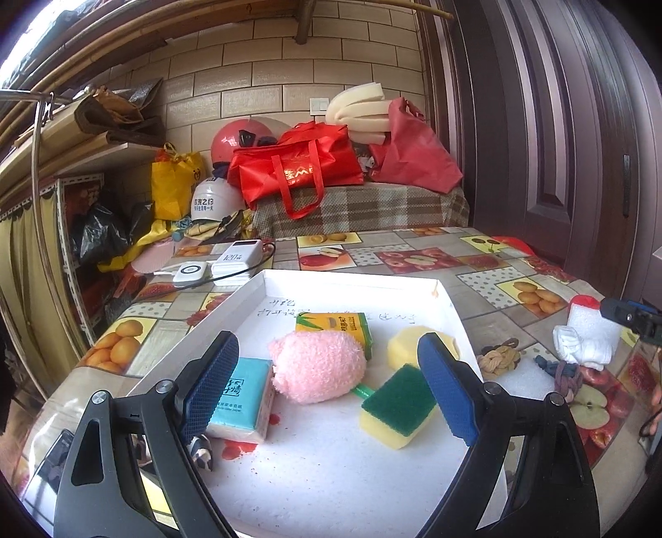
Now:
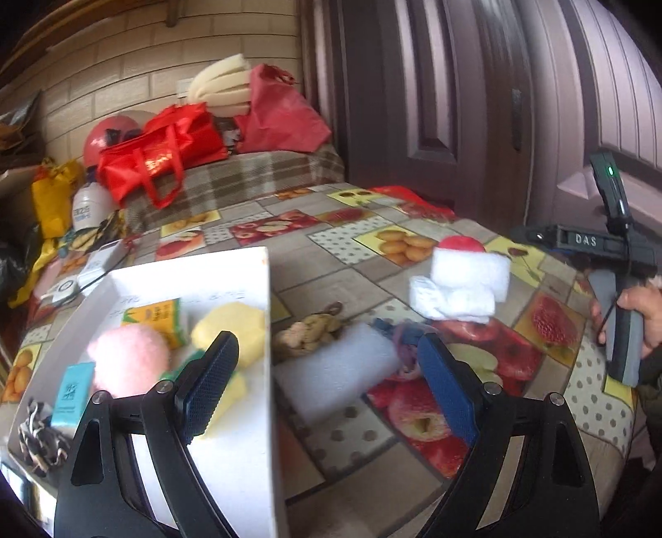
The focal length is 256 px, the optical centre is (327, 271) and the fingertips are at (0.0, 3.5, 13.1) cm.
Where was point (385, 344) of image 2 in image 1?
[546, 376]
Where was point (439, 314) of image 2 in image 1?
[573, 359]
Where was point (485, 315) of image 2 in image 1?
[603, 363]
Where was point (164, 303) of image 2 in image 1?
[347, 315]
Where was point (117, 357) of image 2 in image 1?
[317, 361]
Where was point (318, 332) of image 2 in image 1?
[509, 361]
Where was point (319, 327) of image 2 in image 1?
[509, 356]
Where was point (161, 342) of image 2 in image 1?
[363, 353]
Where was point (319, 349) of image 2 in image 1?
[502, 375]
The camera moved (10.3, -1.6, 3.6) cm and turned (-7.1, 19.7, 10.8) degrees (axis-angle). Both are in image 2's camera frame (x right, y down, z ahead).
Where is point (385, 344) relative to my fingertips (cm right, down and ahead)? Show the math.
Match in image 1: (546, 376)
Lens distortion: too large to triangulate
Depth ≈ 18.6 cm
Right of the camera ≈ 4.4 cm
Down from the camera ≈ 5.6 cm
From the fingertips = (right, down, depth) - fingertips = (4.4, 5.6, 18.6) - (0.0, 3.5, 13.1) = (4.4, 2.1, 5.5) cm
Would the fingertips close on that exact spot? no
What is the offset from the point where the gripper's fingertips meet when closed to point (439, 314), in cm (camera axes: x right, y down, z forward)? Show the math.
Match in image 1: (573, 359)
Lens distortion: too large to triangulate
Depth ≈ 22.2 cm
Right of the camera ≈ 10.5 cm
Down from the camera ≈ 4.1 cm
From the fingertips = (right, down, depth) - fingertips = (10.5, 4.1, 22.2) - (0.0, 3.5, 13.1) = (10.5, 0.6, 9.1) cm
Would the fingertips close on that exact spot? no
